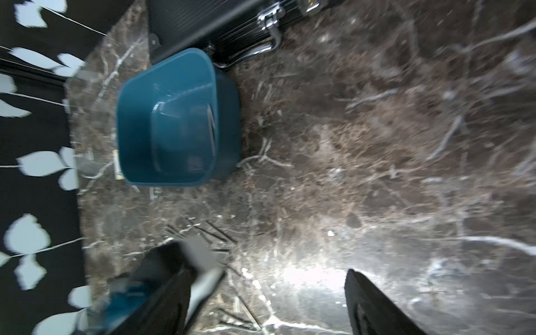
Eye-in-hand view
What side-to-side motion aligns the claw with the storage box at x=136, y=122 (millimetres)?
Left by 249mm.
How far is the storage box at x=136, y=122 in front of your fingers, counting only the gripper's forward direction (millimetres)?
294mm.
